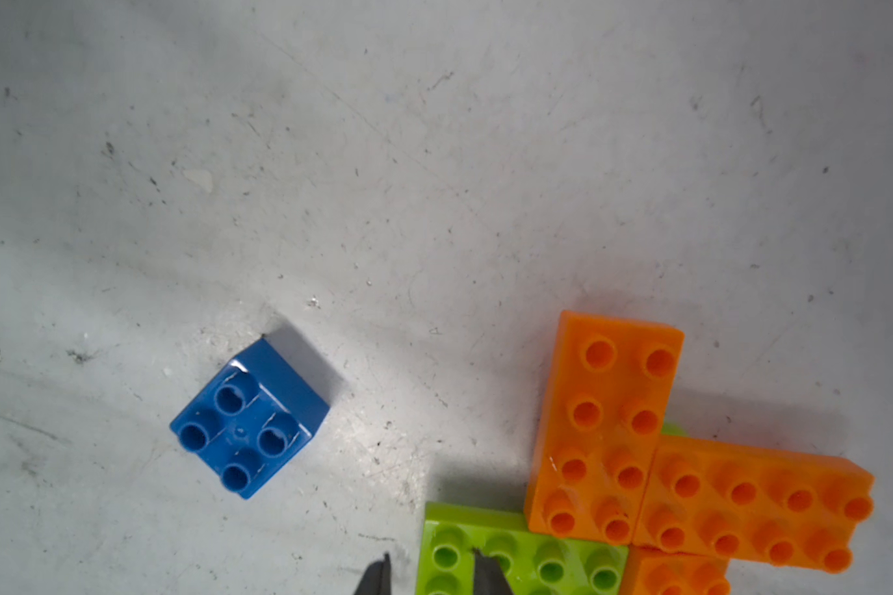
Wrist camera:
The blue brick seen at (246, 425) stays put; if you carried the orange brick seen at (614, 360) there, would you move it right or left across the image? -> left
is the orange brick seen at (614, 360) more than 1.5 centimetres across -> yes
